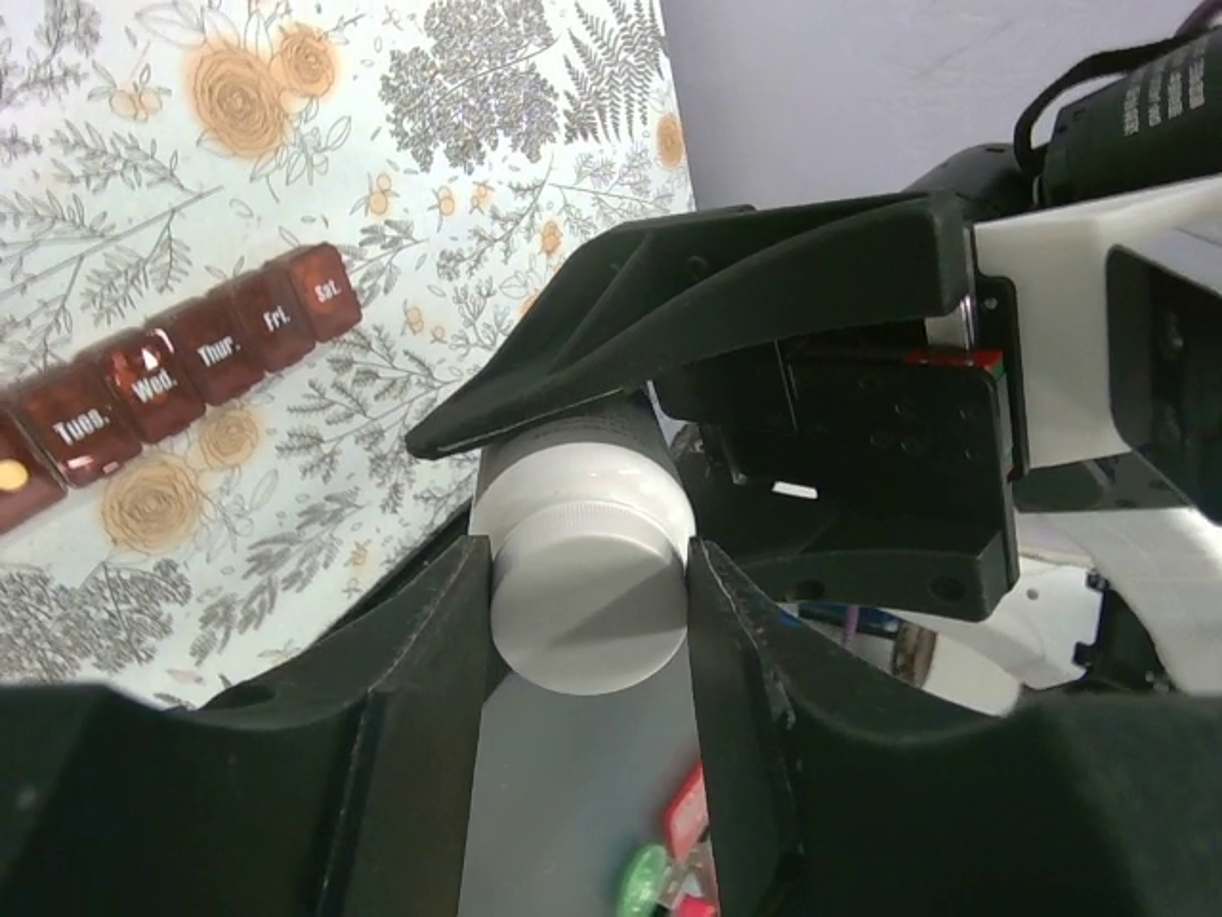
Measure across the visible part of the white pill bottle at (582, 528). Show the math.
Physical span: about 5.8 cm
Endpoints: (559, 419), (617, 689)
Span in the image = sqrt((617 - 559)^2 + (689 - 419)^2) = 276 px
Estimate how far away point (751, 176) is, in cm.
63.8
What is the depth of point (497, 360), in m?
0.185
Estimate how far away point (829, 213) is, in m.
0.151
